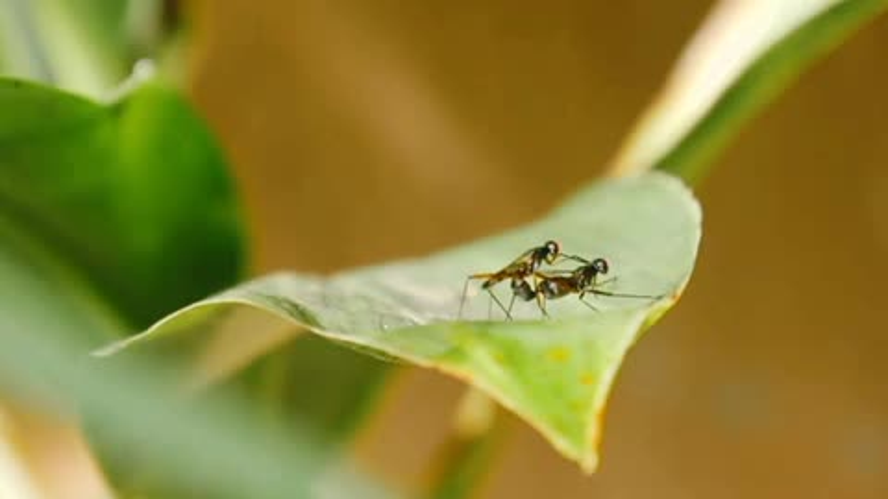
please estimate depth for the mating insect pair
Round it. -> It's 6 inches away.
